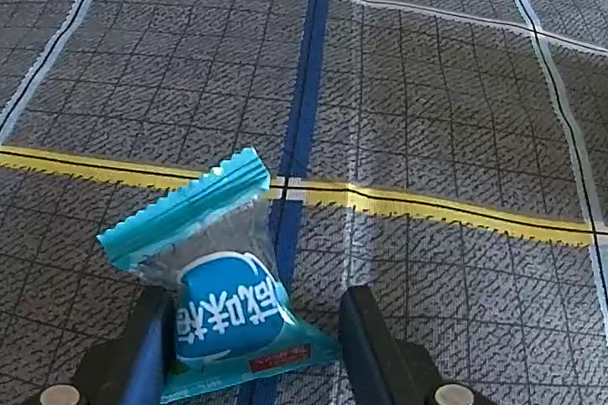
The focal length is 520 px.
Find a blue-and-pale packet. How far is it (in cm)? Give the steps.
Location: (203, 243)
Opposite edges: (176, 189), (251, 378)
Size in the image = √((251 − 176)² + (378 − 189)²) = 203 px
Physical size ≈ 4.6 cm
Distance = focal length × physical size ÷ size in the image = 520 × 4.6 ÷ 203 = 11.8 cm
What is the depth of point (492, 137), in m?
0.166
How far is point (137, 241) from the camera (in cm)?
11.6
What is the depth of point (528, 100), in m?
0.178
